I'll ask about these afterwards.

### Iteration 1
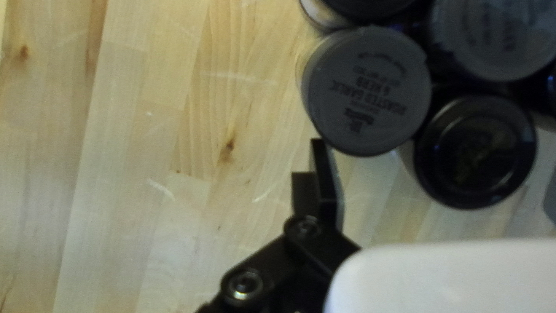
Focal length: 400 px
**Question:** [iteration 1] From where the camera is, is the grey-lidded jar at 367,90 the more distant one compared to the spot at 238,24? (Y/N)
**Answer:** N

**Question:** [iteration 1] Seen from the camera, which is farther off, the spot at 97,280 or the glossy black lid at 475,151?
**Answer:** spot at 97,280


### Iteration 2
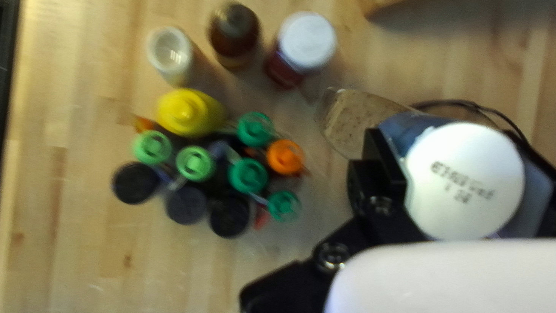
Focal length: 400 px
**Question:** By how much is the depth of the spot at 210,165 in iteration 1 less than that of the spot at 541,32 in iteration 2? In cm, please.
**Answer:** 29.3

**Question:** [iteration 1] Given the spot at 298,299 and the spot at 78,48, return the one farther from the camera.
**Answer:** spot at 78,48

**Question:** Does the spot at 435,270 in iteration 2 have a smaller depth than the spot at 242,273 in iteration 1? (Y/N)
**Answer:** Y

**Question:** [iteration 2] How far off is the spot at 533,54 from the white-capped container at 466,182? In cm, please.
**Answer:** 53.3

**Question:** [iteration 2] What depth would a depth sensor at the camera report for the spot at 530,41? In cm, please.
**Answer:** 55.0

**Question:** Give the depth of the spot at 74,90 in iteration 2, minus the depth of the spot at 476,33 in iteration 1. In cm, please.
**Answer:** 37.4

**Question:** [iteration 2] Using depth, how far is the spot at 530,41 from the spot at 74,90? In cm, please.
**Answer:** 61.3

